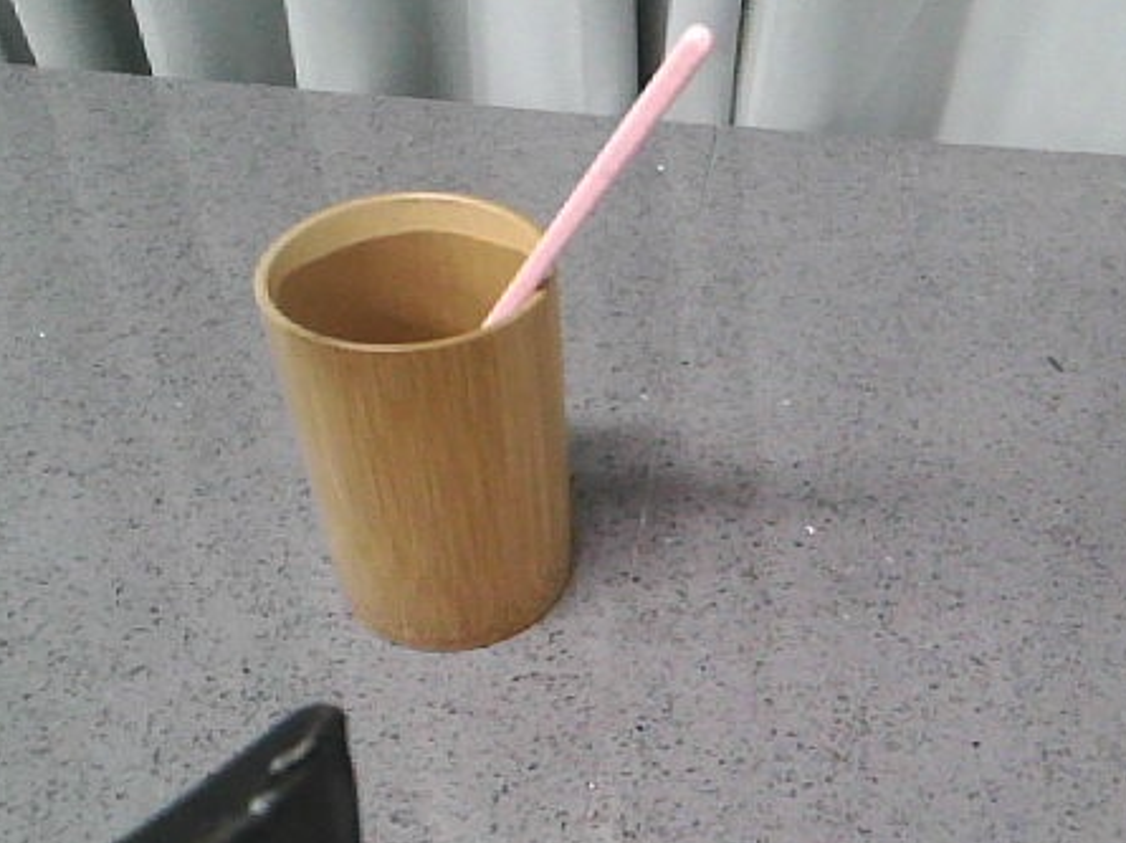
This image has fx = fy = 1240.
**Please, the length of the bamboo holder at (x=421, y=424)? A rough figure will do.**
15 centimeters

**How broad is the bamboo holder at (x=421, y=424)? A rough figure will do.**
8 centimeters

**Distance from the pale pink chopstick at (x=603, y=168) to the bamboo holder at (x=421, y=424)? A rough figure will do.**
9 centimeters

